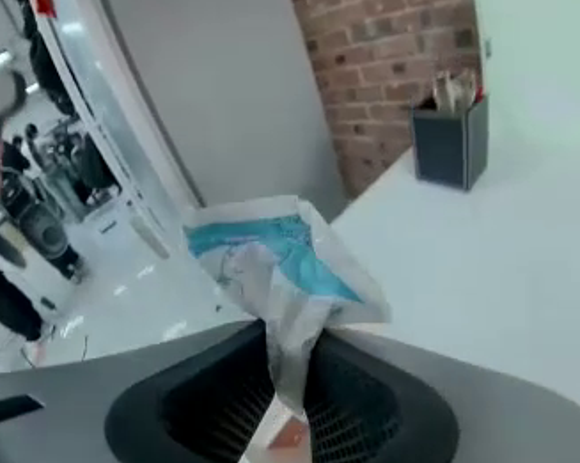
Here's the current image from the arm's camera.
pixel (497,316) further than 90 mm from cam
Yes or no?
Yes
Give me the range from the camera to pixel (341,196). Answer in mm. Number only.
956
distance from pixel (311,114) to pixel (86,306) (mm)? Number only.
2061
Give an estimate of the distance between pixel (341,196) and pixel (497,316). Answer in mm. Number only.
769
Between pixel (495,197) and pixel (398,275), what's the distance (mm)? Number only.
185
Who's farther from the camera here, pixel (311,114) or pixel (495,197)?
pixel (311,114)
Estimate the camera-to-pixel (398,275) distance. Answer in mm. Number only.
291
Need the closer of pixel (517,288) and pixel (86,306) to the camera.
pixel (517,288)
